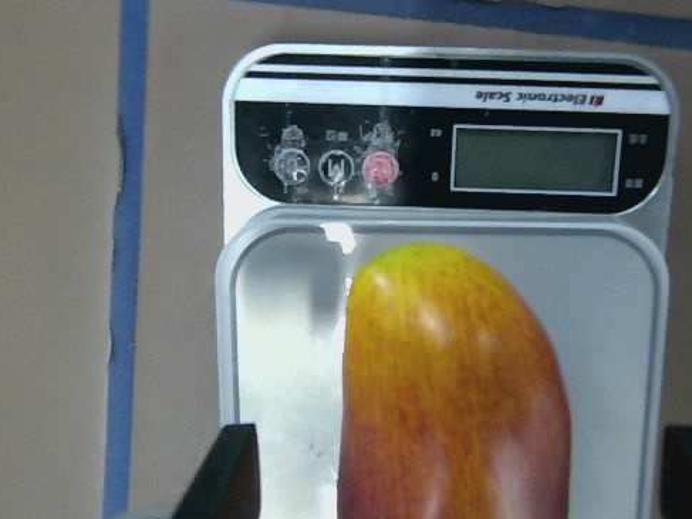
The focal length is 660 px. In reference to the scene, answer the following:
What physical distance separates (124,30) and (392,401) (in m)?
0.172

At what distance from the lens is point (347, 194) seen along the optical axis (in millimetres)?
225

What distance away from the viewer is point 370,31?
0.236 m

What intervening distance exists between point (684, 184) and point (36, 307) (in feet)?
0.852

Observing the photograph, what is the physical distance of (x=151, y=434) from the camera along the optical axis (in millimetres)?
284

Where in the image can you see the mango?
(451, 413)

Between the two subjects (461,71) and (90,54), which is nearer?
(461,71)

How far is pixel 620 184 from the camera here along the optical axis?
217mm

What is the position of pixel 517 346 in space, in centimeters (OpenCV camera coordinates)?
(4.5, 2.3, 17.0)

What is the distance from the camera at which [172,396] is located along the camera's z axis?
27.9 cm

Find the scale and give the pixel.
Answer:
(603,356)

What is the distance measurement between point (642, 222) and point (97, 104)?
207 millimetres

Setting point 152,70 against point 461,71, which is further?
point 152,70

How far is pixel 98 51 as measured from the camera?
253 mm

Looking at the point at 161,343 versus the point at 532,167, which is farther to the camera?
the point at 161,343

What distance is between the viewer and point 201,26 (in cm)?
24.4

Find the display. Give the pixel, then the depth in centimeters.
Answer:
[534, 158], 21.7 centimeters

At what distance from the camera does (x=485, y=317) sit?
0.171 m

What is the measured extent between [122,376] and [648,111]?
0.223m

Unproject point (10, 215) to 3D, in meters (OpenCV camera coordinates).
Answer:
(-0.132, -0.018, 0.270)
